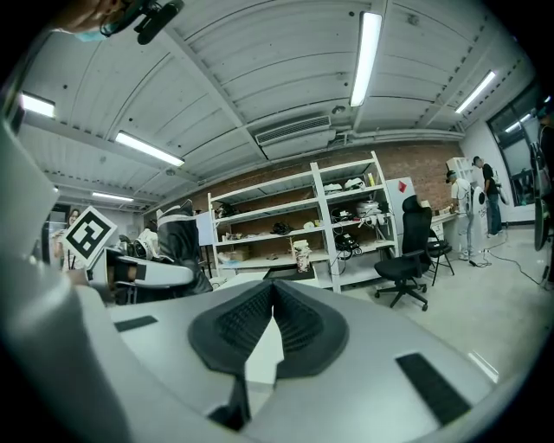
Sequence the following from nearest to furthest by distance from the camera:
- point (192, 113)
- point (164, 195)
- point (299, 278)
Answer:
point (299, 278) → point (192, 113) → point (164, 195)

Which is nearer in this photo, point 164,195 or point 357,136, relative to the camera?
point 357,136

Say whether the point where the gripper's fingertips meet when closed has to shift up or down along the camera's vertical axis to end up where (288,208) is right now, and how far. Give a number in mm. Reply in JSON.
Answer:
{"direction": "up", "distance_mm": 214}

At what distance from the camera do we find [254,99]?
1.436m

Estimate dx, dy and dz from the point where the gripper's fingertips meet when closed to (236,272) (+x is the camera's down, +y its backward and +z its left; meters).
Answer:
(1.134, -2.534, 0.841)

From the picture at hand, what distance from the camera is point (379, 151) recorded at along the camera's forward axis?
2164mm

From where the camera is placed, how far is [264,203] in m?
2.677

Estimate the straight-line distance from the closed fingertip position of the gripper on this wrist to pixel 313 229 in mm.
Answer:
1810

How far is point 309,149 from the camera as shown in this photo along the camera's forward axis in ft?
7.819

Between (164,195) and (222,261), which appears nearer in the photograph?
(222,261)

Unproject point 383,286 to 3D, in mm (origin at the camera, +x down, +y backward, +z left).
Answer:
(979, -1424, -1524)

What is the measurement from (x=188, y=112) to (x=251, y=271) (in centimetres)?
294.3

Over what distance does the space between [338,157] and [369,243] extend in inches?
69.71

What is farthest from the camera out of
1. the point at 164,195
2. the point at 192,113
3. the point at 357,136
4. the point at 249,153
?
the point at 164,195

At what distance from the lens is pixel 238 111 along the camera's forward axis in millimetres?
1573

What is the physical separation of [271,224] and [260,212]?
608 millimetres

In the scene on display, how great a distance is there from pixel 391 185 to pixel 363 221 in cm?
74.5

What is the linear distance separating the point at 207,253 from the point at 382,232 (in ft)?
11.334

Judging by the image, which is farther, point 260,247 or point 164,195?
point 164,195

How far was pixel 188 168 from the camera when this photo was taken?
268.7 centimetres

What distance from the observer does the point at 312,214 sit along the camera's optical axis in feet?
7.948

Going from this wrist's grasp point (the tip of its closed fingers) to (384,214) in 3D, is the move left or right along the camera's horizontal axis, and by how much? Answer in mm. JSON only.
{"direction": "right", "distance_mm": 1527}

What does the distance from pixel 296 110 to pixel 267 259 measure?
2348 mm

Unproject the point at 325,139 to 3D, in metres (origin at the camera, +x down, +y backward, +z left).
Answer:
(-1.445, -2.105, -0.917)

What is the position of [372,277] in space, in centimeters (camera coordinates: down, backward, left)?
(85.0, -152.9, -138.7)

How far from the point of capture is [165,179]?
284.6 cm

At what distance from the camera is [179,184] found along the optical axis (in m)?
3.339
